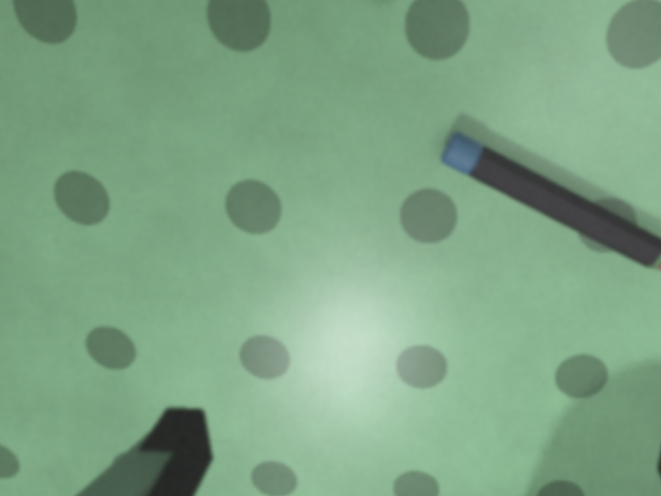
Please give distance of the point at (201, 318) from the pencil at (567, 208).

My estimate is 12.7 cm.

How do the pencil at (567, 208) and the point at (208, 244) compare, which is closer to the camera?

Should be the pencil at (567, 208).

need distance the point at (514, 320) to the point at (99, 120)

14.3 cm

Distance between the point at (208, 244) and the point at (340, 210) please

4.5 cm or so.

In this picture, how far from the camera is the point at (99, 120)?

Maybe 18.6 cm.

Checking: how far is the point at (493, 322) from my camera right now?

Roughly 18.5 cm from the viewpoint.

What's the distance from my viewpoint to the point at (201, 318)?

Close to 20.6 cm.

Give me the range from the camera to the point at (340, 210).

Approximately 18.1 cm.

